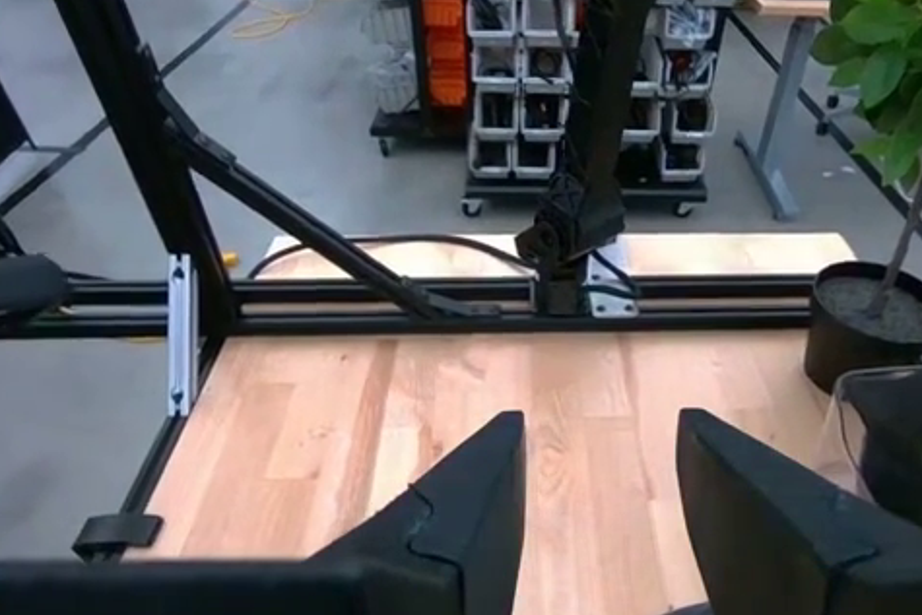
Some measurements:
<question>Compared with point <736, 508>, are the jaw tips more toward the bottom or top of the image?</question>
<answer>The jaw tips are nearer the top of the image than point <736, 508>.</answer>
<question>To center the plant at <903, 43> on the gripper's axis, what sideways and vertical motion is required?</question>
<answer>About 21.4 cm to the right and 8.8 cm up.</answer>
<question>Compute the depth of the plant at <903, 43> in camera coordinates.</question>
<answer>I'd estimate 37.6 cm.</answer>
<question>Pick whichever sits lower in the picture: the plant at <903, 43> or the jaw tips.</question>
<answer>The jaw tips are lower in the picture.</answer>
